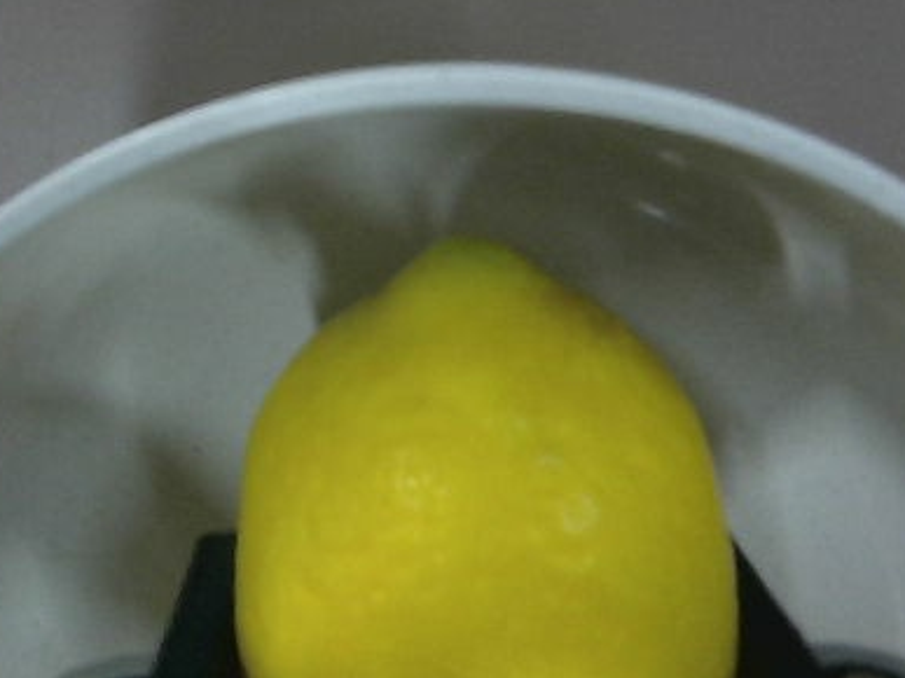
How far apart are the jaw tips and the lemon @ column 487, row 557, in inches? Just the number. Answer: 2.0
